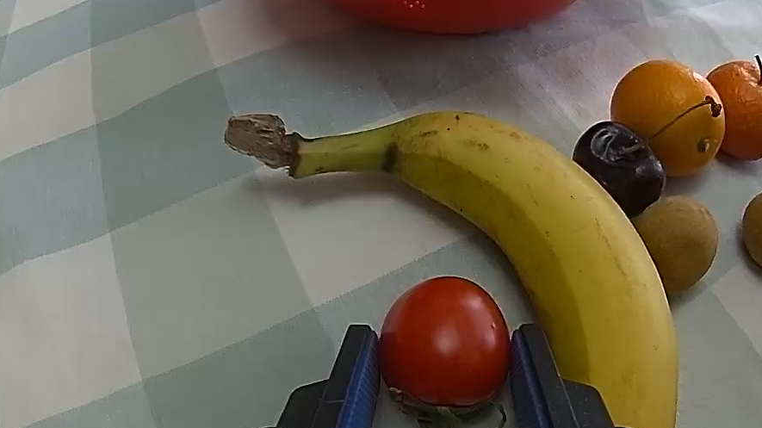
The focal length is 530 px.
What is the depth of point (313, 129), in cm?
17.9
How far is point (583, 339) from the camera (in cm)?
11.7
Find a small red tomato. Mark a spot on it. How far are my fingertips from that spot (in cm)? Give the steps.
Where the fingertips would meet: at (441, 346), depth ≈ 13.1 cm
Small red tomato: at (442, 345), depth ≈ 11.3 cm
Forward = object depth − fingertip depth = 11.3 − 13.1 = -1.8 cm
Right of the fingertips ≈ 0.0 cm
Down from the fingertips ≈ -0.5 cm
Total distance = √(forward² + right² + down²) = √((-1.8)² + 0.0² + (-0.5)²) = 1.9 cm
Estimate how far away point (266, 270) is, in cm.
14.9
